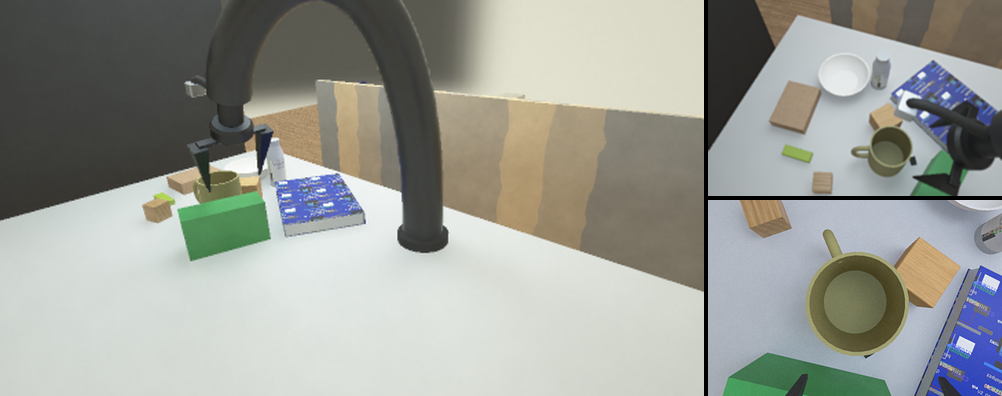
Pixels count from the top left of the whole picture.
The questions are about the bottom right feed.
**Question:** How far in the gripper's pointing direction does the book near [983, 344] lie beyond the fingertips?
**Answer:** Estimated 7.1 cm.

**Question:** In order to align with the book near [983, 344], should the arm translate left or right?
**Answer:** Should be right.

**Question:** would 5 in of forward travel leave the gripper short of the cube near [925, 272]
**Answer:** nope

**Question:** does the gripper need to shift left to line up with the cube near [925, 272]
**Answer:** nope

